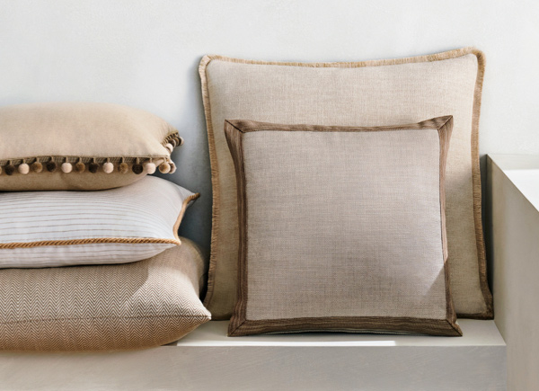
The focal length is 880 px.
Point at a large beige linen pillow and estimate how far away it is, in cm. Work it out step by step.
Pixel: (353, 107)
Edges: (207, 123), (477, 161)
Apparent size = sqrt((477 - 207)^2 + (161 - 123)^2) = 273 px
True size: about 54.0 cm
Depth = focal length * true size / apparent size = 880 * 54.0 / 273 = 174.1 cm
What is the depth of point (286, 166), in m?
1.609
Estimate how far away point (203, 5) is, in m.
1.799
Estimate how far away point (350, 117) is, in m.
1.731
